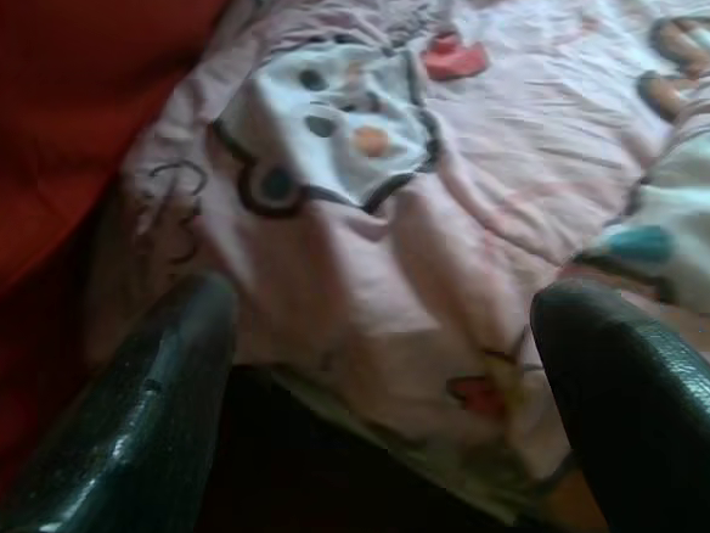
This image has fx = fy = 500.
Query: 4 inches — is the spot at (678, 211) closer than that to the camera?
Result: no
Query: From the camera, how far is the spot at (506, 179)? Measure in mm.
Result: 334 millimeters
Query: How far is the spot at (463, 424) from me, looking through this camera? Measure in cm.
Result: 31.4 centimeters
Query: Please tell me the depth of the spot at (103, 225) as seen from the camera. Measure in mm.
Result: 436 millimeters
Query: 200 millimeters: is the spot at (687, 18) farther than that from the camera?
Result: yes
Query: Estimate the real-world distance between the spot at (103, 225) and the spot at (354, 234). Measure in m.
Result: 0.256 meters
